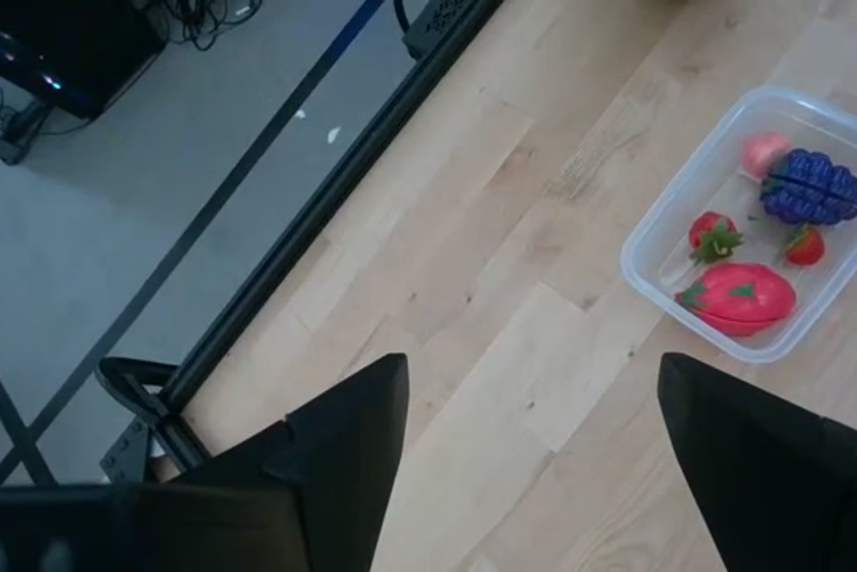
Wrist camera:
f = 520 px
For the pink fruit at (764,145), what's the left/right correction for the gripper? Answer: 18.3 cm to the right
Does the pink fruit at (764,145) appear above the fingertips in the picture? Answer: yes
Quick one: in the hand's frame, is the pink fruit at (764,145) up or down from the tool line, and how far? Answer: 2.8 cm up
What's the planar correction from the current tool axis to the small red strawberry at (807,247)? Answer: 20.3 cm to the right / 3.5 cm down
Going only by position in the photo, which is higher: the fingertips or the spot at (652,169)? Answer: the spot at (652,169)
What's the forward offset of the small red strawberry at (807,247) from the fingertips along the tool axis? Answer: 23.9 cm
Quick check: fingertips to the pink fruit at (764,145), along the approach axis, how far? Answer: 28.2 cm
